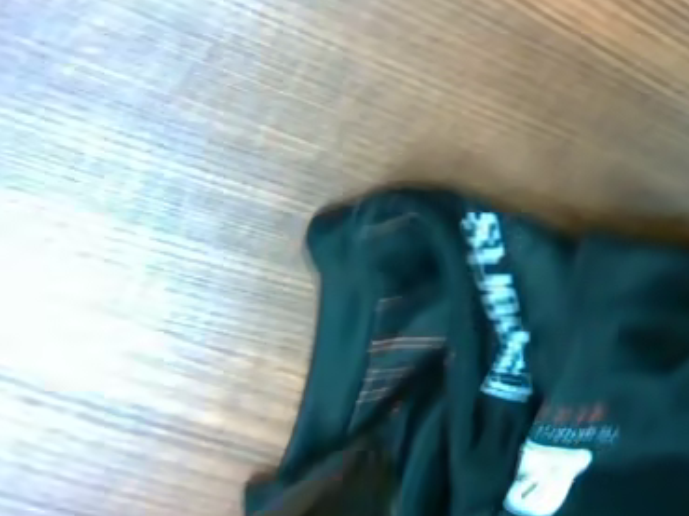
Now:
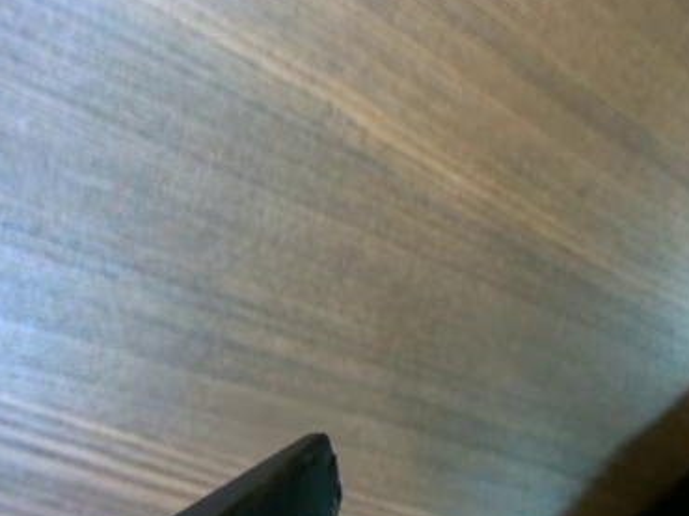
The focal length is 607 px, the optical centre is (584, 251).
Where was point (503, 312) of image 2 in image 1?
[556, 146]
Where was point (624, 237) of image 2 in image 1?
out of view
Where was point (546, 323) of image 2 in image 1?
[614, 162]
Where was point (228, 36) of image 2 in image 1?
out of view
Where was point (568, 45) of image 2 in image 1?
out of view
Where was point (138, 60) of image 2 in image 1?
out of view
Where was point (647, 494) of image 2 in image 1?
out of view
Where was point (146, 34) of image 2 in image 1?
out of view
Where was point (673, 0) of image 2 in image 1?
out of view
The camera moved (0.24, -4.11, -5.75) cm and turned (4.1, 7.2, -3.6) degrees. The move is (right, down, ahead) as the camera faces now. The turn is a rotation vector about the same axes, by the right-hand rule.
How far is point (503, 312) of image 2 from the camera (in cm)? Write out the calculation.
In image 1: (556, 146)
Lens distortion: small
Without the rotation = (556, 146) rotated by (-4.1, -7.2, 3.6) degrees = (485, 185)
Parallax in y = 185 - 312 = -127 px
Pixels from centre = 185 - 251 = -66 px
Depth = (focal length * move down - pixels from centre * move ahead) / parallax = (607 * (-4.11) - (-66) * (-5.75)) / (-127) = (-2494.77 - 379.5) / (-127) = -2874.27 / (-127) = 22.6 cm
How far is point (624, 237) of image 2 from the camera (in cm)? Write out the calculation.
In image 1: out of view, so can't triangulate
Depth by eye: about 23.5 cm
